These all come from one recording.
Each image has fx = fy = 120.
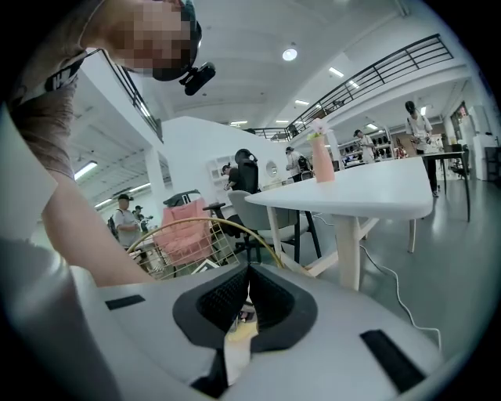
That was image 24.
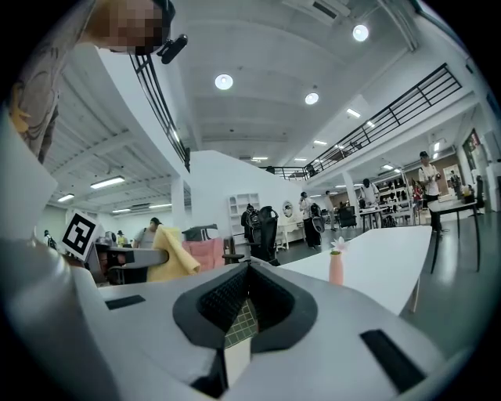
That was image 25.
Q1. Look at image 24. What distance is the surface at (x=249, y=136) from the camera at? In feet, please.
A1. I'd say 11.7 feet.

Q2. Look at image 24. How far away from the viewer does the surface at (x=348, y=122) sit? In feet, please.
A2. The surface at (x=348, y=122) sits about 10.2 feet away.

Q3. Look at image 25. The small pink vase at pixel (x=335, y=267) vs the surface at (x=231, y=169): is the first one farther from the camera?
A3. no

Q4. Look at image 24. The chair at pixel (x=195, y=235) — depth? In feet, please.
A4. Approximately 4.2 feet.

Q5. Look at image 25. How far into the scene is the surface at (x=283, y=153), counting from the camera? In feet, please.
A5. About 24.7 feet from the camera.

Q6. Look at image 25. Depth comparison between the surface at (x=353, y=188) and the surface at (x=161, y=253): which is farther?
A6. That would be the surface at (x=353, y=188).

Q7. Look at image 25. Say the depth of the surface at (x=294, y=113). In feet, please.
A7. 16.4 feet from the camera.

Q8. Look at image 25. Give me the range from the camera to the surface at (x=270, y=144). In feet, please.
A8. Looks like 23.2 feet.

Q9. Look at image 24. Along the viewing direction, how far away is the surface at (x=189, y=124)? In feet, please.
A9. 9.6 feet.

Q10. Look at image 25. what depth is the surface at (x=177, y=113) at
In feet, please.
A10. The camera is 10.4 feet from the surface at (x=177, y=113).

